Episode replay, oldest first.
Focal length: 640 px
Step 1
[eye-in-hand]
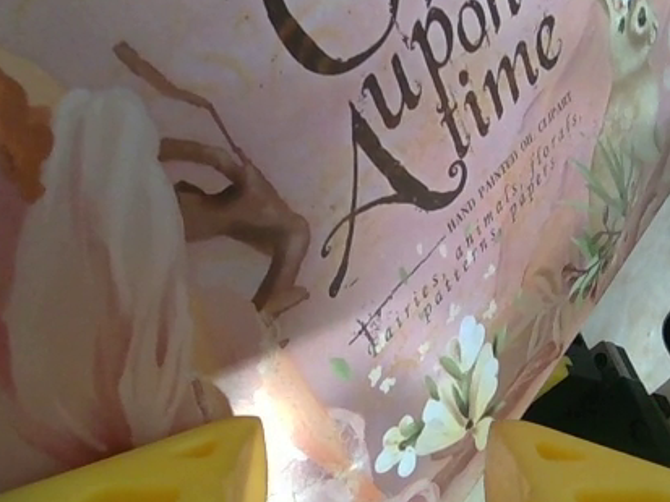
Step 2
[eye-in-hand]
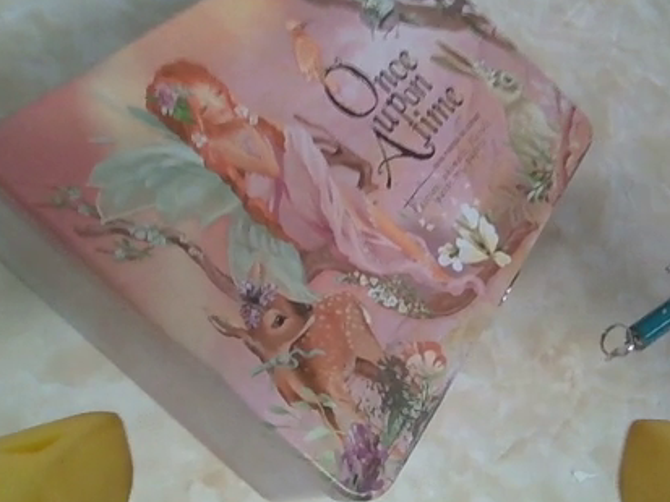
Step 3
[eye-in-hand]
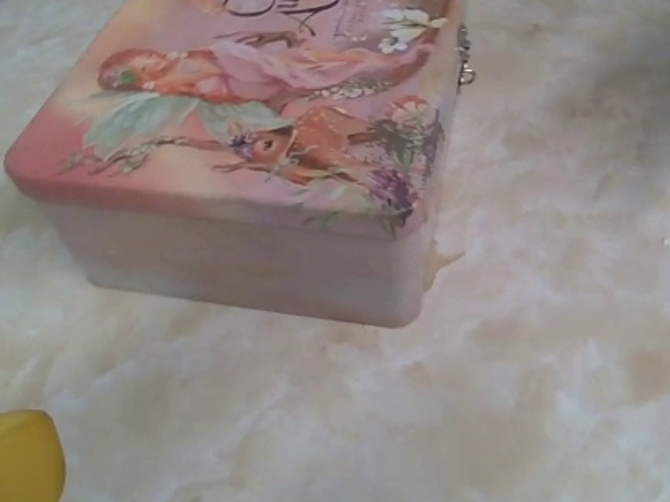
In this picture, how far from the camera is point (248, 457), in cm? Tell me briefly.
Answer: I'd say 27 cm.
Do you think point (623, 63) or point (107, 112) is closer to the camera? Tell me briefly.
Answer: Going with point (107, 112).
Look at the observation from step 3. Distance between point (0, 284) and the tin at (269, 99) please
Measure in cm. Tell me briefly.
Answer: Approximately 18 cm.
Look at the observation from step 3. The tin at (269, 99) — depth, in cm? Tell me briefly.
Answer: Approximately 28 cm.
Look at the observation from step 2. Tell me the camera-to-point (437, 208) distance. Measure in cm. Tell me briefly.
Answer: Its depth is about 28 cm.
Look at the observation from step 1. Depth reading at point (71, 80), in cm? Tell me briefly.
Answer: Looks like 7 cm.
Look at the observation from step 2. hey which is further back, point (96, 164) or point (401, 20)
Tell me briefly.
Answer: My answer is point (401, 20).
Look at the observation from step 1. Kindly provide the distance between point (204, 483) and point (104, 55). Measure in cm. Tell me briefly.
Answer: About 5 cm, straight-line.
